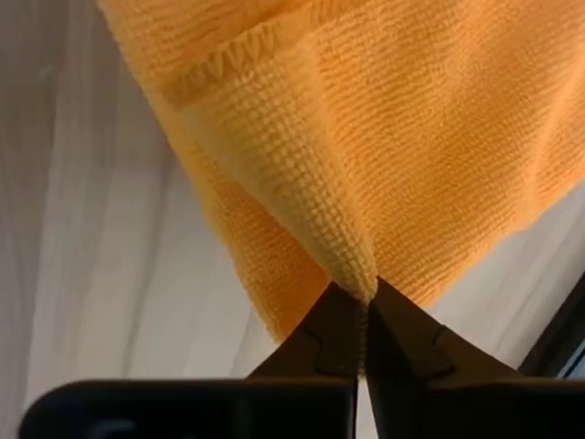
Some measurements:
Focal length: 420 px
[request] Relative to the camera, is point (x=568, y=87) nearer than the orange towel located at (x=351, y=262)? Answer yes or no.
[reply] no
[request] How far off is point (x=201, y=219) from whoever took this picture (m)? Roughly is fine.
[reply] around 0.12 m
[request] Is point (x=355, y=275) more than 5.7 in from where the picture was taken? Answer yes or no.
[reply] no
